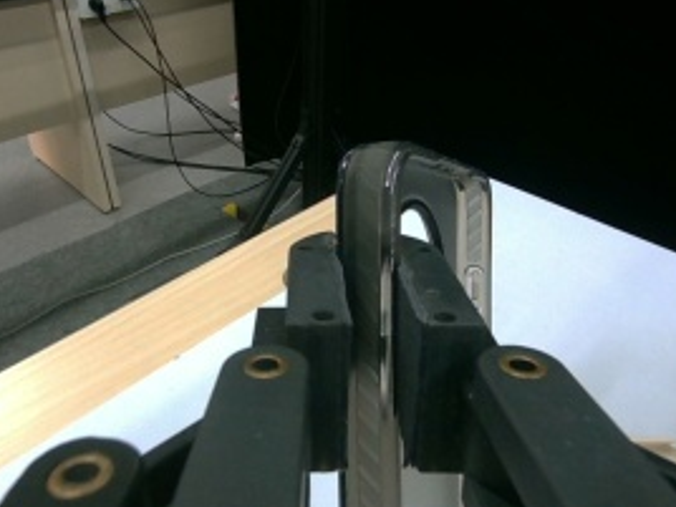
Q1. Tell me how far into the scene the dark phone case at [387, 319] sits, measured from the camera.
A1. Its depth is about 3.8 in.

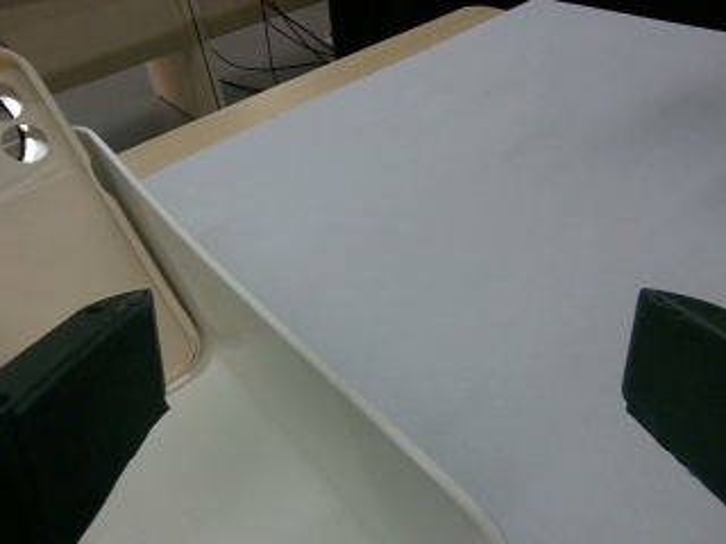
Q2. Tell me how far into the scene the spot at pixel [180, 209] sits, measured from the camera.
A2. Its depth is about 13.7 in.

